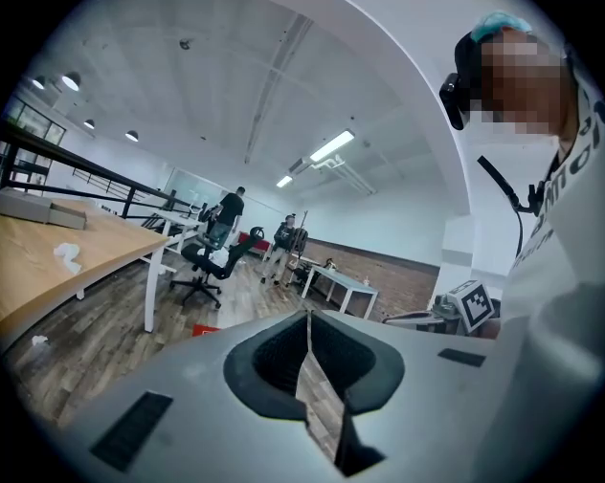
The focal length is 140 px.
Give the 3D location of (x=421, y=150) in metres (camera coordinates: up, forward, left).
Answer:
(1.593, 1.820, -2.075)

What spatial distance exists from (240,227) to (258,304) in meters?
4.215

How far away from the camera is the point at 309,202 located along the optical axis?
5.685 metres

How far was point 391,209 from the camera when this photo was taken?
8.392ft

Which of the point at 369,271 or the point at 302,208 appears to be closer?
the point at 369,271

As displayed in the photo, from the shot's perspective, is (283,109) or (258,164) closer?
(283,109)

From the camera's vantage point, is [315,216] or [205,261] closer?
[205,261]

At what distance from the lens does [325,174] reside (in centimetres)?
393.2

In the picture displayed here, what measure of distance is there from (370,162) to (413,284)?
255.6 cm

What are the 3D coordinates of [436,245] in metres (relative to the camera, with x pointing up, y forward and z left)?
(-0.065, 1.684, -1.983)

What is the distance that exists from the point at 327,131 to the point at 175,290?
3.674 metres

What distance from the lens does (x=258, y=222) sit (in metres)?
5.712

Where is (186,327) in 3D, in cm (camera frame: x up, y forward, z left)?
(-75.3, 96.2, 101.6)

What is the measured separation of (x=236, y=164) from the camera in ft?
16.863

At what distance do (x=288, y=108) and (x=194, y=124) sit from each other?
389.8cm

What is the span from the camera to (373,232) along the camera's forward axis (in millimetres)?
2775

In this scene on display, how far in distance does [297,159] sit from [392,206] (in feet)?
9.715

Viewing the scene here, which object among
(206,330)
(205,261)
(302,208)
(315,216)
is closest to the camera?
(206,330)

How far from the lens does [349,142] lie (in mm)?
2482

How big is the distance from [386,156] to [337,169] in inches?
41.21

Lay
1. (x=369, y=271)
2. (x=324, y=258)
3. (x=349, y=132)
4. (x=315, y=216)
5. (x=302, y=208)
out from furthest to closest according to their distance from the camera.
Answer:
(x=302, y=208) > (x=315, y=216) > (x=324, y=258) > (x=369, y=271) > (x=349, y=132)

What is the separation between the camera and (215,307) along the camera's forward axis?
4.835ft

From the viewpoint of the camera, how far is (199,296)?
1.530 metres
